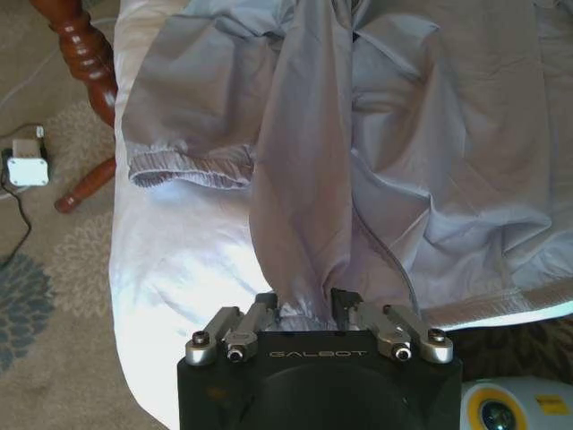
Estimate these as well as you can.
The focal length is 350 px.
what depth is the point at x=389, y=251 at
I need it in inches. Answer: Depth: 10.8 inches.
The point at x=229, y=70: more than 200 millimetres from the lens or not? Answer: Yes
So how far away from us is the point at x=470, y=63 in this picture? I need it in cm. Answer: I'd say 39.1 centimetres.
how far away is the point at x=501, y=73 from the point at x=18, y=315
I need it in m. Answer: Just about 1.225 metres.
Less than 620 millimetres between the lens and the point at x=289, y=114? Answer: Yes
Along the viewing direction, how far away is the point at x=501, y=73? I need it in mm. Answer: Looks like 385 millimetres.
